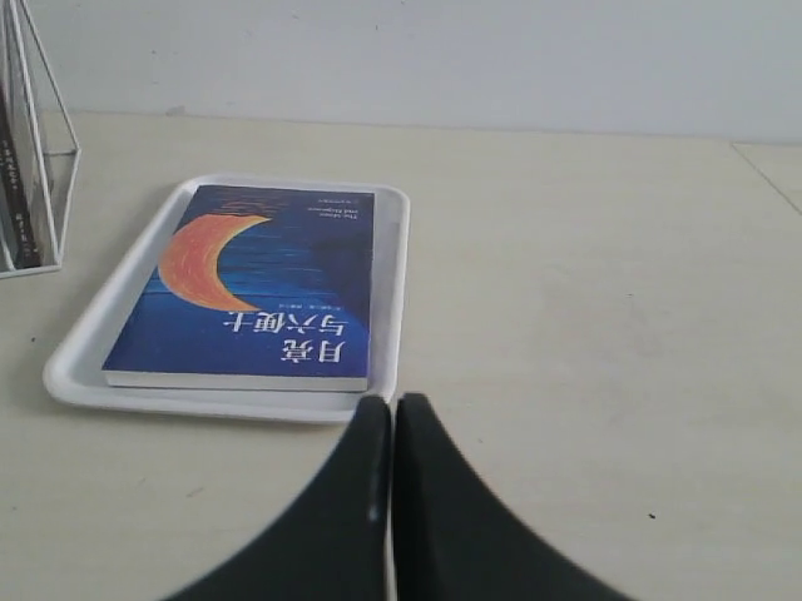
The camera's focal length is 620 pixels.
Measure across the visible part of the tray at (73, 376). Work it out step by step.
True size ≈ 19.5 cm
Edges: (103, 286), (402, 308)
Size in the image = √((402 - 103)² + (308 - 286)²) = 300 px
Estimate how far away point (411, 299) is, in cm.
42.5
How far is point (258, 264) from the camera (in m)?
0.427
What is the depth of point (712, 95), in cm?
64.0
